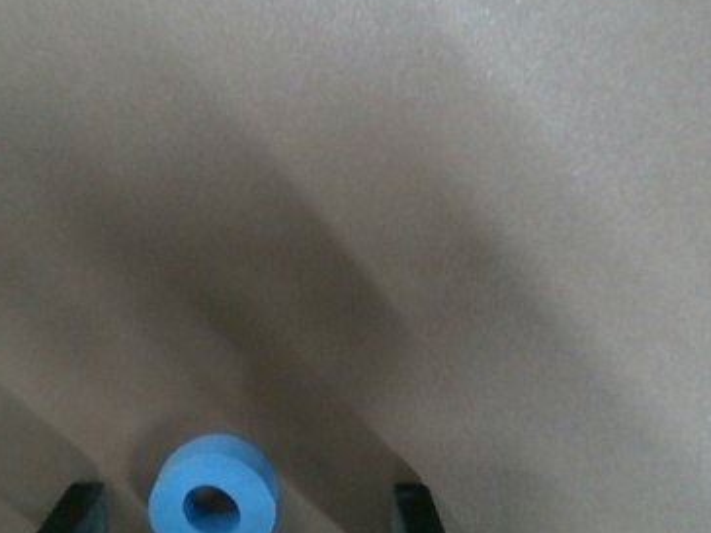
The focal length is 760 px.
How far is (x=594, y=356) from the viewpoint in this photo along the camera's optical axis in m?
0.15

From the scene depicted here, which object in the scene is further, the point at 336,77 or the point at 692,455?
the point at 692,455

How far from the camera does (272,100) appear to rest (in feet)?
0.44

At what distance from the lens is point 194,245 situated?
0.14 metres

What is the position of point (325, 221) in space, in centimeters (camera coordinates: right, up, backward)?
(-0.6, 0.8, -14.0)

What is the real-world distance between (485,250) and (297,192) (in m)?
0.04

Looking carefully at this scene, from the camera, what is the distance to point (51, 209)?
0.14m

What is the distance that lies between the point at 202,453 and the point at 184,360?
18mm

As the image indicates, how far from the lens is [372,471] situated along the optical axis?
15.4 cm

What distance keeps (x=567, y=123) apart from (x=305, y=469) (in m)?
0.08

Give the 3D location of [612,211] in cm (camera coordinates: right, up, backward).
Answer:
(4.7, 1.0, -14.2)

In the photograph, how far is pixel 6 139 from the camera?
0.13 metres

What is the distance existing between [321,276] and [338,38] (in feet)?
0.14

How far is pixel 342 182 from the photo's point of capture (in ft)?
0.45

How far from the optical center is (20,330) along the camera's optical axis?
0.14m

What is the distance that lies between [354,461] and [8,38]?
0.10 m

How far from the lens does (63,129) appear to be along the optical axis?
13.3 cm

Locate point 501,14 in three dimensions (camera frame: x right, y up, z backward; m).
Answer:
(0.025, 0.044, -0.132)

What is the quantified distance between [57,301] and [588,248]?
0.331 ft
